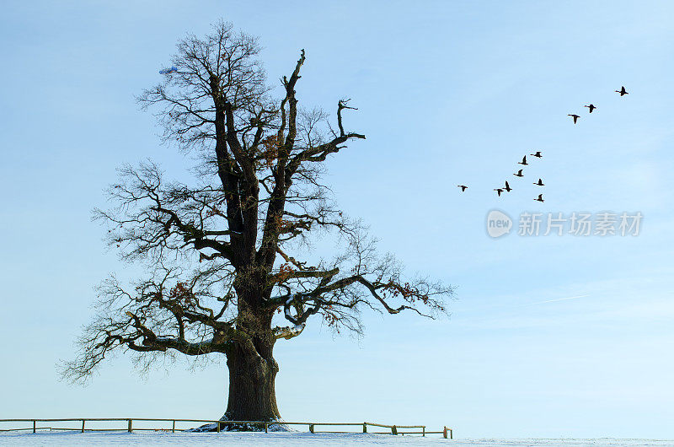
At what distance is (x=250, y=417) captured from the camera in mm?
28516

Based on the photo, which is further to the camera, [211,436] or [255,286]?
[255,286]

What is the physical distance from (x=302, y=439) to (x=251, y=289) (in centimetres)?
734

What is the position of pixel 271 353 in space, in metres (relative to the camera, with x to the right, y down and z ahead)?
(-2.80, 5.59, 30.34)

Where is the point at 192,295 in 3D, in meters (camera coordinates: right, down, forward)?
(-5.75, 2.87, 28.12)

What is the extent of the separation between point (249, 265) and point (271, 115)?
6.55 meters

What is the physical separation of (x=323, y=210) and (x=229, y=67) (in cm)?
744

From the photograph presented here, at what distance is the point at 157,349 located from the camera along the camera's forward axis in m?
28.7

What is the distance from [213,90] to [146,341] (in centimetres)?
1101

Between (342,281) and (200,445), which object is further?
(342,281)

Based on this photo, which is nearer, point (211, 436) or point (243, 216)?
point (211, 436)

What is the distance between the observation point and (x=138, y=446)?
22266mm

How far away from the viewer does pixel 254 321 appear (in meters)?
28.3

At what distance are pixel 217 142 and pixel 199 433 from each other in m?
12.3

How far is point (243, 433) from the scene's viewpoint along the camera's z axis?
2620 cm

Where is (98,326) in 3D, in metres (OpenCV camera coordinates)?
(-9.54, 4.12, 28.22)

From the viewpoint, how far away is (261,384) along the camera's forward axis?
94.5ft

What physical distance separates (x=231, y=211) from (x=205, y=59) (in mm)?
6679

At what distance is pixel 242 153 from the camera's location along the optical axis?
30016 millimetres

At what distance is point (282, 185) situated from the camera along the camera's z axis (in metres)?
31.4

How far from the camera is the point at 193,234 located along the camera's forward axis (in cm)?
3006
